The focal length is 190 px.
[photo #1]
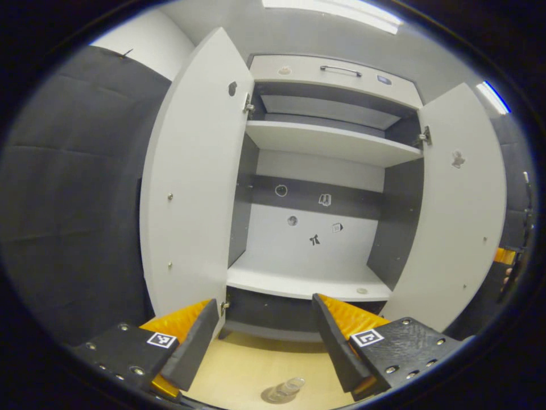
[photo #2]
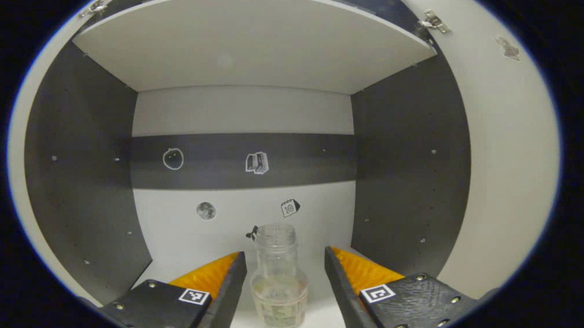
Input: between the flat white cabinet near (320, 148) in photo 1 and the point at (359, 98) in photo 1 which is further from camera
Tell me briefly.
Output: That would be the flat white cabinet near (320, 148) in photo 1.
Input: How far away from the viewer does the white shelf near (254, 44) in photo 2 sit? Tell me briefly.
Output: Somewhere near 20.3 centimeters.
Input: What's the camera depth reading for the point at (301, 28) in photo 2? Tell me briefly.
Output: Roughly 17.1 centimeters.
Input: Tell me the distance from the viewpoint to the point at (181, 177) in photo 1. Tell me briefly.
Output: It's roughly 21.3 centimeters from the lens.
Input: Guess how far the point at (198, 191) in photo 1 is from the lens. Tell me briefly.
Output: 26.3 centimeters from the camera.
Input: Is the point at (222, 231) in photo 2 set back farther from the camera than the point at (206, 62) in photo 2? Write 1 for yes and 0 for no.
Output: 1
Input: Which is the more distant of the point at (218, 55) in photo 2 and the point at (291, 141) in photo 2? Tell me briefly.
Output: The point at (291, 141) in photo 2 is the more distant one.
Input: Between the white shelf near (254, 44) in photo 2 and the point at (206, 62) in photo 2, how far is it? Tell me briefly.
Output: Estimated: 8.9 centimeters.
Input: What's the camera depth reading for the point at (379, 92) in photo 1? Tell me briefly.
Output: About 34.3 centimeters.
